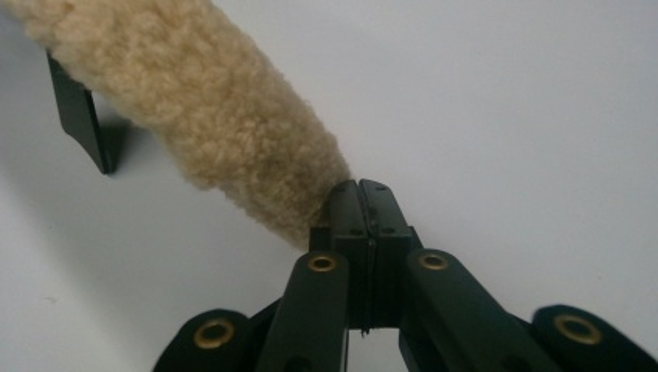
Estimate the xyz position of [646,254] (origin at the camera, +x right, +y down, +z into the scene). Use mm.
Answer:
(158, 34, 166)

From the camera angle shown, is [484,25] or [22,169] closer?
[22,169]

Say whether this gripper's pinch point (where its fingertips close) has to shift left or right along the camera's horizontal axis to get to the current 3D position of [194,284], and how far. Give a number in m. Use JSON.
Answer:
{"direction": "left", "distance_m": 0.073}

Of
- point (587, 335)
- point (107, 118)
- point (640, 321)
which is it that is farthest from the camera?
point (107, 118)

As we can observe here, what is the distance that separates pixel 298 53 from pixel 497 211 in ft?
0.545

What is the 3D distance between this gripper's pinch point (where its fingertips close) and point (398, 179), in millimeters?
82

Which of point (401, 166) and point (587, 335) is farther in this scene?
point (401, 166)

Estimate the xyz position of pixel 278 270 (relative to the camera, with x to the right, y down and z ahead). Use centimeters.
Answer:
(-2.4, 4.1, 16.5)

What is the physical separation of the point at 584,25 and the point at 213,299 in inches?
12.76

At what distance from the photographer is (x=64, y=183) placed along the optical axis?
18.7cm

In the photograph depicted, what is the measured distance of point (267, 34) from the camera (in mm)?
250

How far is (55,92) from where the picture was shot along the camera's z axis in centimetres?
20.3

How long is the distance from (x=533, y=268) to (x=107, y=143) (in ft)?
0.801

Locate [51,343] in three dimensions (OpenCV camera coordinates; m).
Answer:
(-0.122, 0.070, 0.148)

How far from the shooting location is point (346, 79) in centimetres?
22.6

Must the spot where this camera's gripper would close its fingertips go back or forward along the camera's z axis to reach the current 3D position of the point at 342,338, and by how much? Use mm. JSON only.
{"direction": "back", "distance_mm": 60}

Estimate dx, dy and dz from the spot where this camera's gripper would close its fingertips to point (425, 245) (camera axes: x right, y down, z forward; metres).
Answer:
(0.040, 0.024, 0.057)

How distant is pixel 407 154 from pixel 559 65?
13.9cm

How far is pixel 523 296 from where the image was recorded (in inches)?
6.17

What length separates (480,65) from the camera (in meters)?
0.234

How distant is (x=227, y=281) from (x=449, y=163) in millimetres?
135

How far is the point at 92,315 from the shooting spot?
15.3 cm

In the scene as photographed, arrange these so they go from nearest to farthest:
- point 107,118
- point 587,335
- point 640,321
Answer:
point 587,335 → point 640,321 → point 107,118

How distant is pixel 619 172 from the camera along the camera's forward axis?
191mm

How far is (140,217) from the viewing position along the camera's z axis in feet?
0.582

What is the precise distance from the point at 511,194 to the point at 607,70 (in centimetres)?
13.7

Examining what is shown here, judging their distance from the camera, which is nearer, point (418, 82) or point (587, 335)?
point (587, 335)
